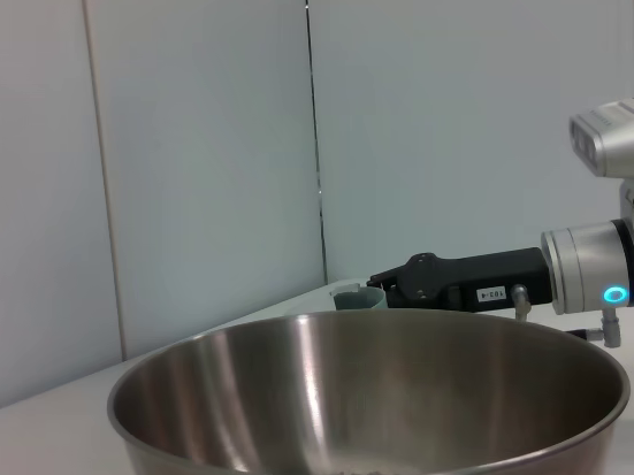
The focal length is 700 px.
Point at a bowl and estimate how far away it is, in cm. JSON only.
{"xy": [358, 418], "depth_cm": 38.5}
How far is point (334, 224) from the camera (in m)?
1.00
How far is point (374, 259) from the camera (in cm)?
97.1
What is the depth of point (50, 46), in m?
0.61
